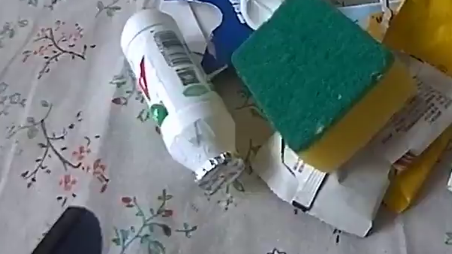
In a 1x2 grid whose cells are indexed by increasing x, which cell contains the green sponge, column 0 or column 1?
(A) column 0 (B) column 1
B
Suppose a robot must pull the green sponge, not push it, so it lines up with the image centre. Which side of the green sponge should the gripper hold, right or left?
(A) right (B) left
B
